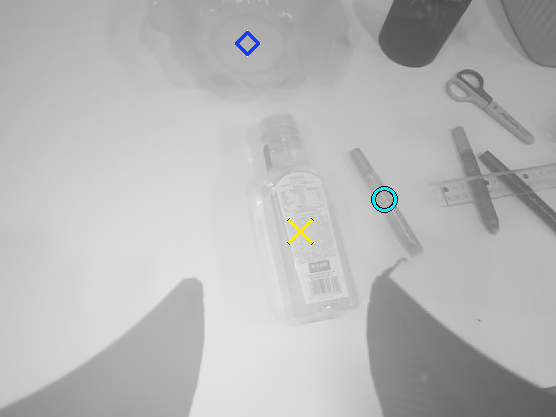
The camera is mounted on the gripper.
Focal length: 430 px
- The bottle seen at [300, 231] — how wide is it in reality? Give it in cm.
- 6.1 cm.
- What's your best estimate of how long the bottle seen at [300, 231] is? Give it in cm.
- 20.3 cm.
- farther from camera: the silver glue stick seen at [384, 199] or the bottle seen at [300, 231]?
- The silver glue stick.
